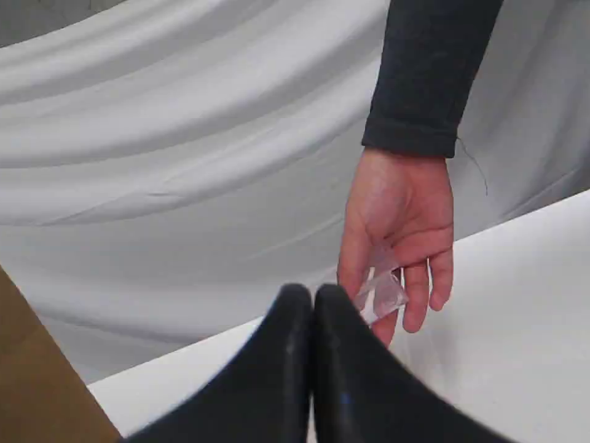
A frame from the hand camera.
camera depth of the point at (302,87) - 1045 mm
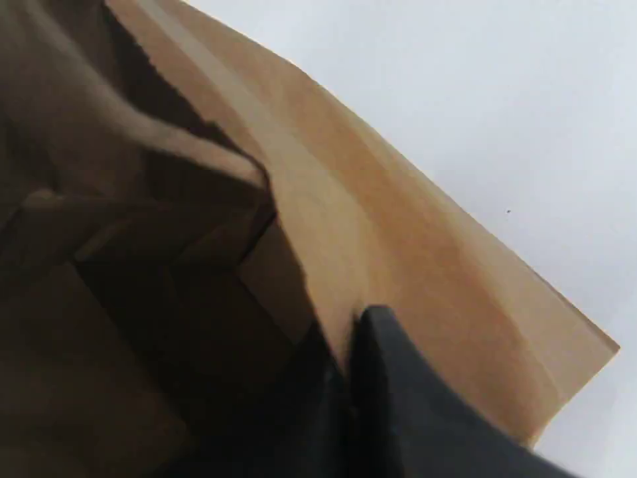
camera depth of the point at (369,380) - 95 mm
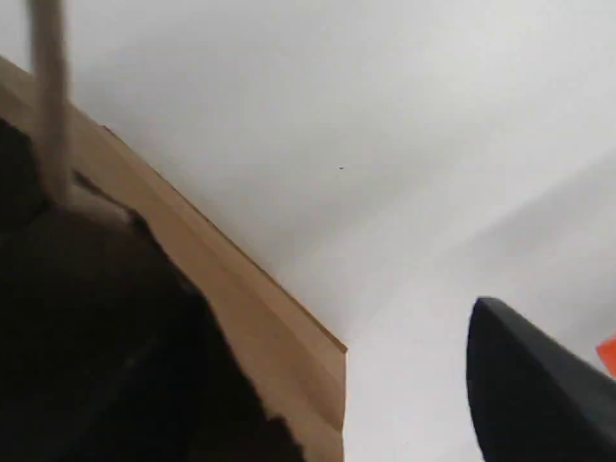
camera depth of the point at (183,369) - 107 mm
